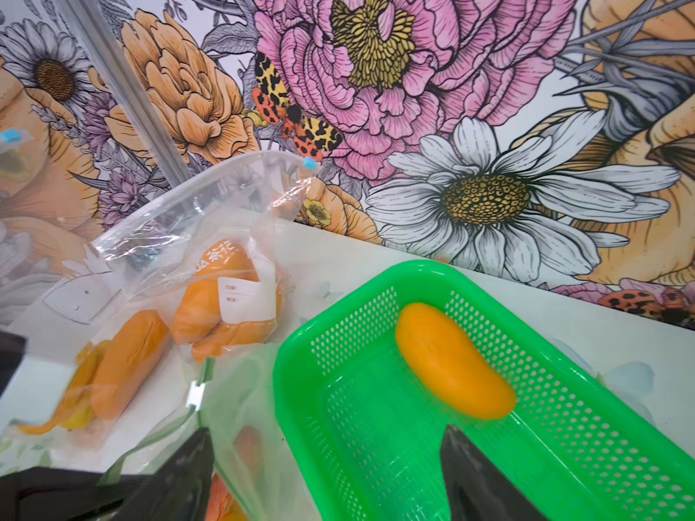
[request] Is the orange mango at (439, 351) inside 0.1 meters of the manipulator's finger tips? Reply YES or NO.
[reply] NO
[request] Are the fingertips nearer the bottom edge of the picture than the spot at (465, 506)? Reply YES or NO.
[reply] NO
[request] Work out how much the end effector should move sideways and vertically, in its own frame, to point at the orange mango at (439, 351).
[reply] 0.127 meters to the right, then 0.135 meters down
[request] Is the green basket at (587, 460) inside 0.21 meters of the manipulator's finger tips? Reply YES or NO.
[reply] NO
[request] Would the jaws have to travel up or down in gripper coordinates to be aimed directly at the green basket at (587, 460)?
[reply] down
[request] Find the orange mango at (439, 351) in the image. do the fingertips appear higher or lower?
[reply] lower
